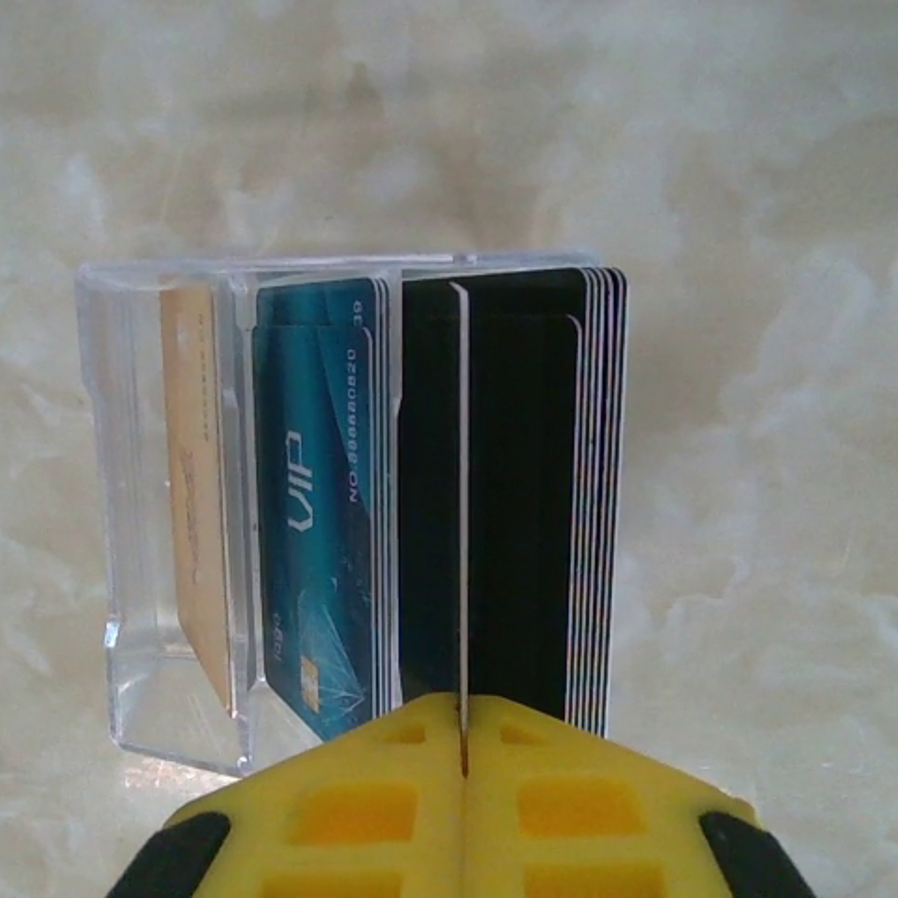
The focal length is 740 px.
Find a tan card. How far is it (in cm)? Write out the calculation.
Location: (186, 307)
Edge pixels: (185, 287), (206, 674)
Size in the image = √((206 − 185)² + (674 − 287)²) = 388 px
Physical size ≈ 8.5 cm
Depth = focal length × physical size ÷ size in the image = 740 × 8.5 ÷ 388 = 16.2 cm
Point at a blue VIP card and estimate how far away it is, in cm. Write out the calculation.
Location: (311, 354)
Edge pixels: (314, 285), (314, 728)
Size in the image = 728 − 285 = 443 px
Physical size ≈ 9.0 cm
Depth = focal length × physical size ÷ size in the image = 740 × 9.0 ÷ 443 = 15.0 cm
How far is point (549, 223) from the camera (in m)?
0.171
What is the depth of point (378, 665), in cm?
13.3
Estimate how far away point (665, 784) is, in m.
0.068
